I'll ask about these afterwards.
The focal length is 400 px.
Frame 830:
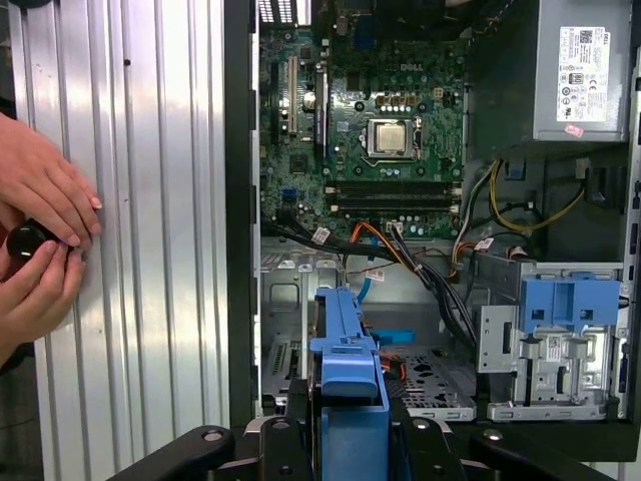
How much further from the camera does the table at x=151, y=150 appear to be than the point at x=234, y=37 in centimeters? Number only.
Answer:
18.2
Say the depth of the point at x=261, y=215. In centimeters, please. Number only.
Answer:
47.7
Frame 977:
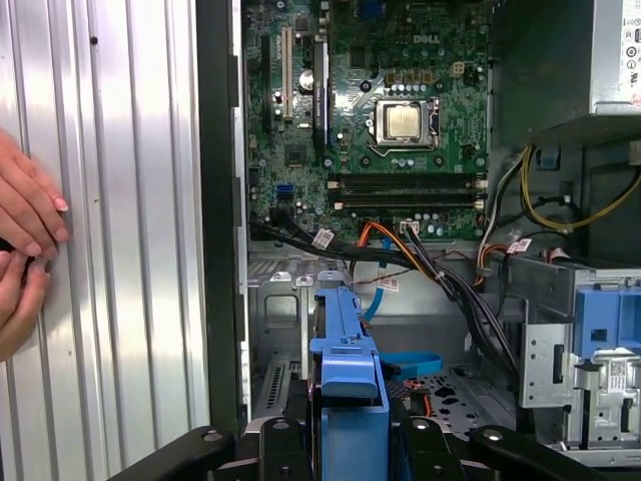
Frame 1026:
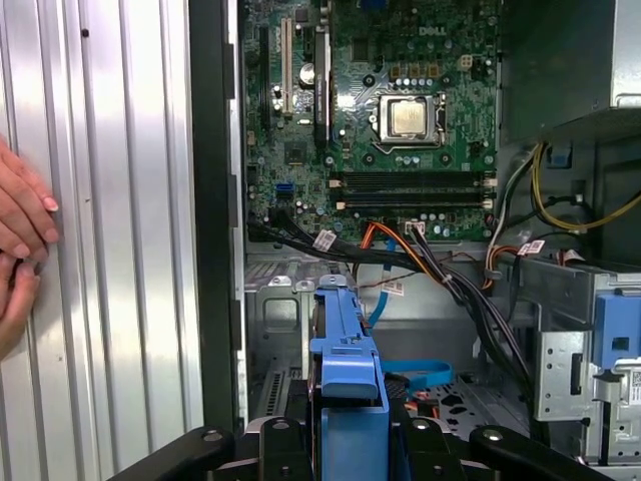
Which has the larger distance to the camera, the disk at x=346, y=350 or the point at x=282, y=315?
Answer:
point at x=282, y=315
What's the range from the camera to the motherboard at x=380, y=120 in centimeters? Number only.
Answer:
38.5
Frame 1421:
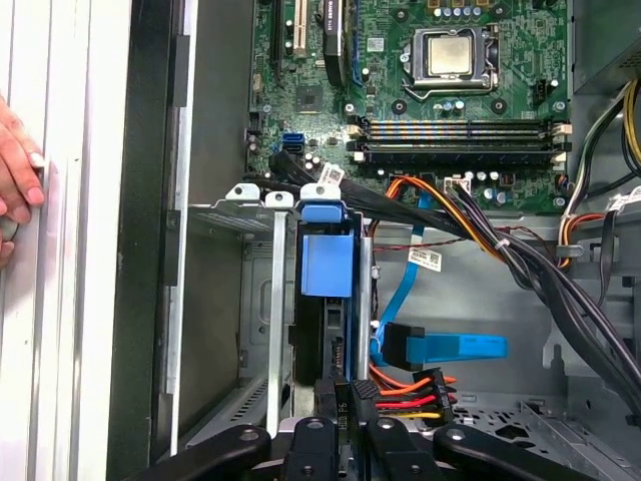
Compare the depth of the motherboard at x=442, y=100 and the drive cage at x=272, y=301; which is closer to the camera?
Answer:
drive cage
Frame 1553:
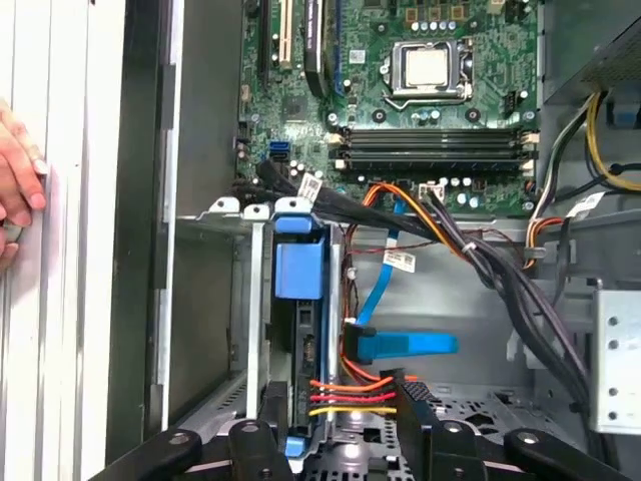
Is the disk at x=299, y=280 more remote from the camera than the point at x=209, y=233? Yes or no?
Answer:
no
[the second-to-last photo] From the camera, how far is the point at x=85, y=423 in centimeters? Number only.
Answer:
34.8
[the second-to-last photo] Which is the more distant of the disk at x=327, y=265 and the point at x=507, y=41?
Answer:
point at x=507, y=41
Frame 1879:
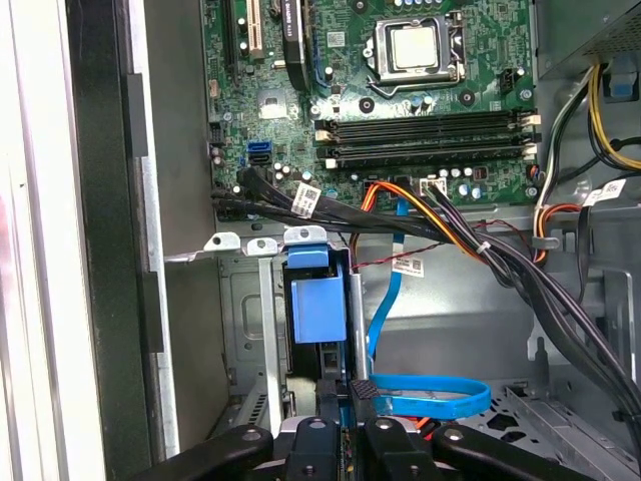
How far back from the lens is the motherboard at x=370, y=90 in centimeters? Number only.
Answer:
29.9
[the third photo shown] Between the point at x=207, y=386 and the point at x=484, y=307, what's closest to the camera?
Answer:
point at x=207, y=386
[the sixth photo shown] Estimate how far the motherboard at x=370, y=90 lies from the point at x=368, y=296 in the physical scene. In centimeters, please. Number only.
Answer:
15.9
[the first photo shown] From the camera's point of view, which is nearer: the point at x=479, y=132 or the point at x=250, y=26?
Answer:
point at x=250, y=26
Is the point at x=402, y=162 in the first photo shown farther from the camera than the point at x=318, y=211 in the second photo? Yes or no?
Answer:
yes
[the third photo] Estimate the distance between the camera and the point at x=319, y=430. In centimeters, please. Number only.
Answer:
12.7
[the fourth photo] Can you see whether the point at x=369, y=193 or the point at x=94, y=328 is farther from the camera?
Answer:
point at x=94, y=328
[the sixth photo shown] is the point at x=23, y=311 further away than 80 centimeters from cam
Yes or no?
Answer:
no
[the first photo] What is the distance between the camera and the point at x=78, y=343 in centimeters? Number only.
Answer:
51.2
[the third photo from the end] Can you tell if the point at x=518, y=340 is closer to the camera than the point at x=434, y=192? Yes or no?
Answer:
no
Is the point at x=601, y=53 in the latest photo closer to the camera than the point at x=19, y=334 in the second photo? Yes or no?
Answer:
yes
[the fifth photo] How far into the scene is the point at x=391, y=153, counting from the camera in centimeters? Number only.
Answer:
32.1
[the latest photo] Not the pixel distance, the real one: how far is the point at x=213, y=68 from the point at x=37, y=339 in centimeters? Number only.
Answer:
26.9
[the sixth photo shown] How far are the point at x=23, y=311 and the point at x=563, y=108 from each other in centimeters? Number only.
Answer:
46.0
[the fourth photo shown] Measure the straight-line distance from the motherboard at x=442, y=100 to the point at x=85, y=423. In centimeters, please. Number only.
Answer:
40.8
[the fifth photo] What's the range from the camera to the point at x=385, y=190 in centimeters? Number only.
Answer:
29.6
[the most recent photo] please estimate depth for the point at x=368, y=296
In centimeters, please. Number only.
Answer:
32.1
